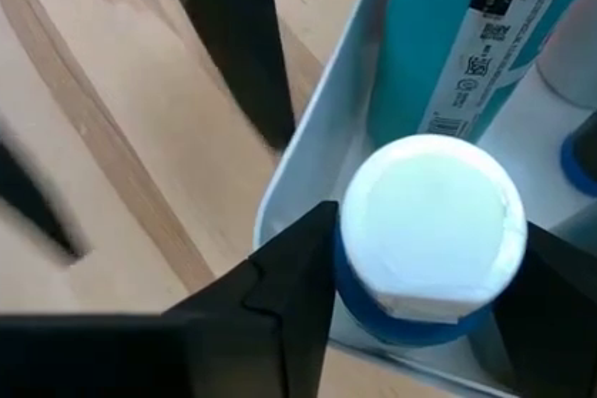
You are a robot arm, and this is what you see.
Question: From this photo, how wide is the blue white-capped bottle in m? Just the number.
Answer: 0.027

